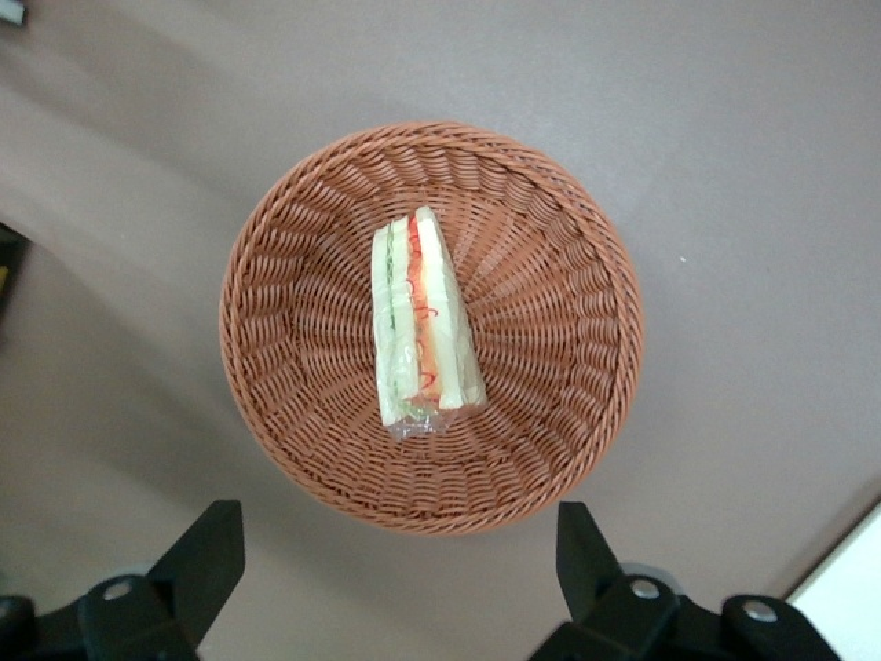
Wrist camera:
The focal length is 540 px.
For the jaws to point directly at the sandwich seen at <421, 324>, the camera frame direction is up.
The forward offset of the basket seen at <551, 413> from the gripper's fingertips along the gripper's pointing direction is 24.6 centimeters.
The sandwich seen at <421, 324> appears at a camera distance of 32.0 centimeters.
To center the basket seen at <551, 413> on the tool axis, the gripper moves 9.7 centimeters to the right and 4.8 centimeters down.
